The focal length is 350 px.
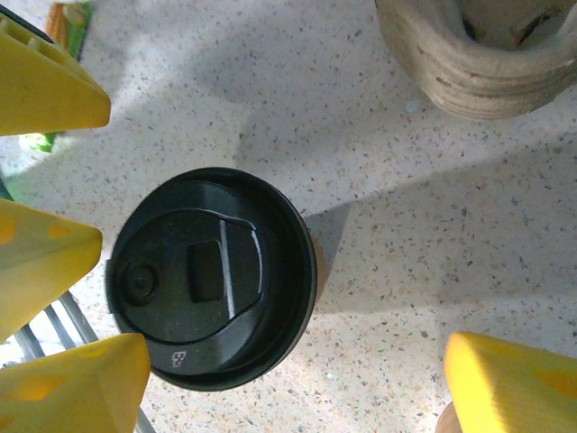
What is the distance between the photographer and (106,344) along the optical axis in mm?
83

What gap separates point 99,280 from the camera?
279 millimetres

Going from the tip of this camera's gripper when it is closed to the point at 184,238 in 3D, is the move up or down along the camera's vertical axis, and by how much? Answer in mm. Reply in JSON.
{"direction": "up", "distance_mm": 28}

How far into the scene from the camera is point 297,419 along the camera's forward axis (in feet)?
0.72

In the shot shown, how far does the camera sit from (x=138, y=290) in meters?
0.14

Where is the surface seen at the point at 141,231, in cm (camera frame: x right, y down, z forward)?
(-5.8, 0.4, 13.8)

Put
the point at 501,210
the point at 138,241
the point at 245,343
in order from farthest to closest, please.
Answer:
the point at 501,210, the point at 138,241, the point at 245,343

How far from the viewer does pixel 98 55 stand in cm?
30.7

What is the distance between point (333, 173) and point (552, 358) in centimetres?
17.0

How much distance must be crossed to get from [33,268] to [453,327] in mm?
198

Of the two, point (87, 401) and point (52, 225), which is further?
point (52, 225)

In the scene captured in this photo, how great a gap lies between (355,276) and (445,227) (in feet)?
0.20

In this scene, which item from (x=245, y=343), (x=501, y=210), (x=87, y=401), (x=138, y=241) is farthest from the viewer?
(x=501, y=210)

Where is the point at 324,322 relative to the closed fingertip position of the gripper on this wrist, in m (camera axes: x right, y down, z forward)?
(0.020, 0.029, 0.128)

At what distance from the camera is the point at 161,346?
0.420ft

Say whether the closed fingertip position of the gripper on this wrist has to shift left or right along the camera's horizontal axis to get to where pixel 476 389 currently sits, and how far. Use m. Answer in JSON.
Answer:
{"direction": "right", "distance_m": 0.041}

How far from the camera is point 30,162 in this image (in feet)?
1.04

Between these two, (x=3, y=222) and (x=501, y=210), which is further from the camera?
(x=501, y=210)

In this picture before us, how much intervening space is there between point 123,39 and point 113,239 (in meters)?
0.17

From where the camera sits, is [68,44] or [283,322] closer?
[283,322]

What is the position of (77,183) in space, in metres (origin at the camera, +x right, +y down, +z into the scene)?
(-0.180, -0.031, 0.297)

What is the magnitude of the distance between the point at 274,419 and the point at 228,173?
0.546 feet

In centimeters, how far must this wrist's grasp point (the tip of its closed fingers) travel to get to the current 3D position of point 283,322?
3.4

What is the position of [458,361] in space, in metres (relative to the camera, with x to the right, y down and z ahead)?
(0.042, 0.035, 0.086)

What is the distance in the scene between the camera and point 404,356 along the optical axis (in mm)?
204

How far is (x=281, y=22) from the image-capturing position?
0.25m

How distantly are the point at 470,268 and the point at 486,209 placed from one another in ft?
0.11
